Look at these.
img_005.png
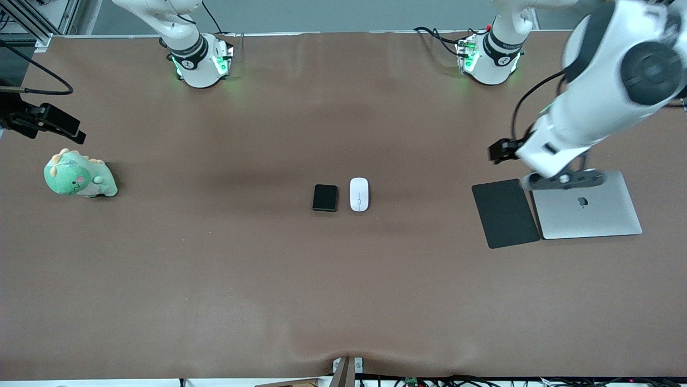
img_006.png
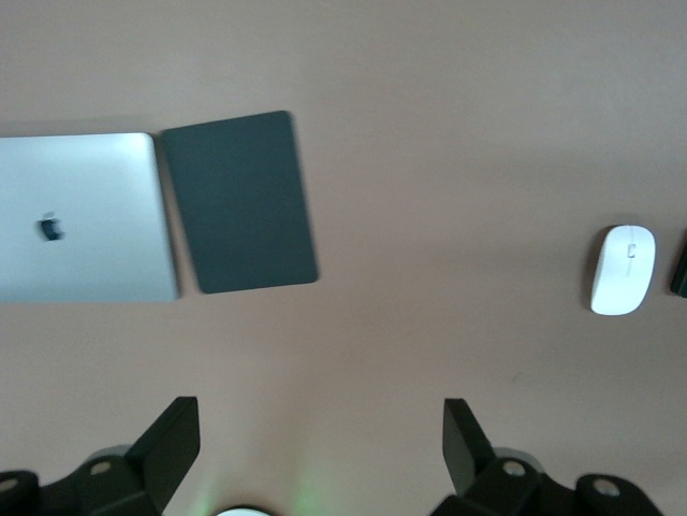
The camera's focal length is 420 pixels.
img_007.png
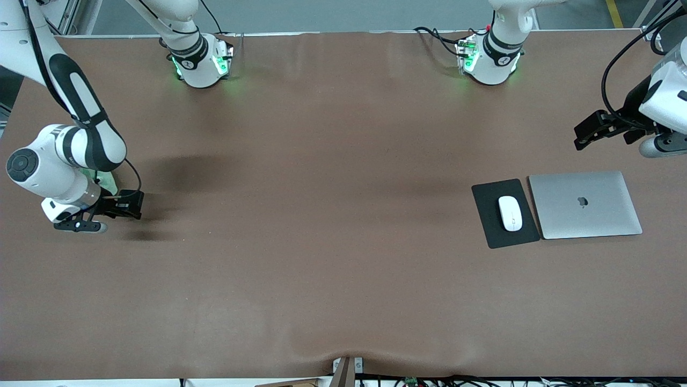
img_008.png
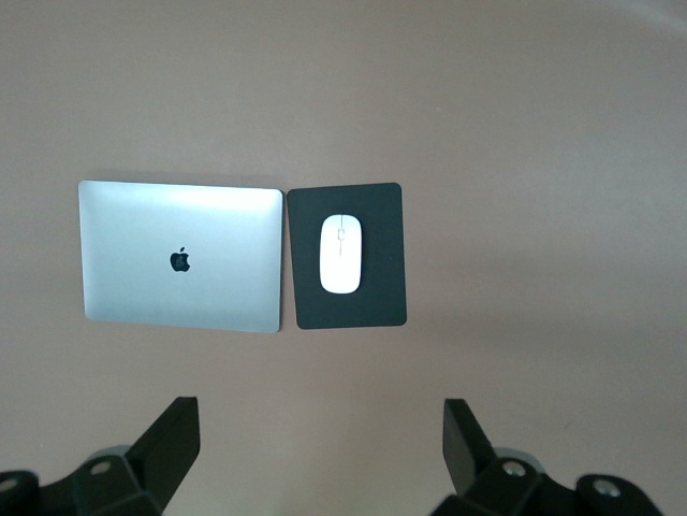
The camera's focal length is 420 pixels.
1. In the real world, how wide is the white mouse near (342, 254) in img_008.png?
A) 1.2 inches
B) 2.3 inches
B
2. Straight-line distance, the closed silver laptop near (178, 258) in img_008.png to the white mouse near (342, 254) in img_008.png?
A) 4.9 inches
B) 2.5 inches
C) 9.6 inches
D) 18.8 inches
C
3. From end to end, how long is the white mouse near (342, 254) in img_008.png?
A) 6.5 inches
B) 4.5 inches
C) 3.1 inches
B
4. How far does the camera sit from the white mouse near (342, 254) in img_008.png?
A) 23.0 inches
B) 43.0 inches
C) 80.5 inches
A
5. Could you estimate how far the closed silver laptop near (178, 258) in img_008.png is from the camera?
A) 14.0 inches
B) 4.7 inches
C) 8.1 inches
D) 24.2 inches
D
